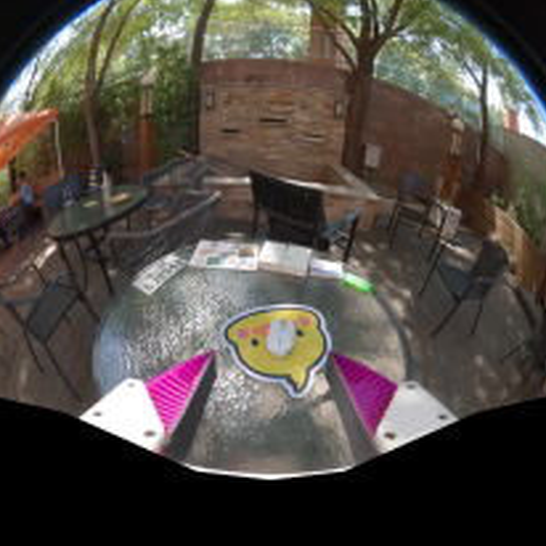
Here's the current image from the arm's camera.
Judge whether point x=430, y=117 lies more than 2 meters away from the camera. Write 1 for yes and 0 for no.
1
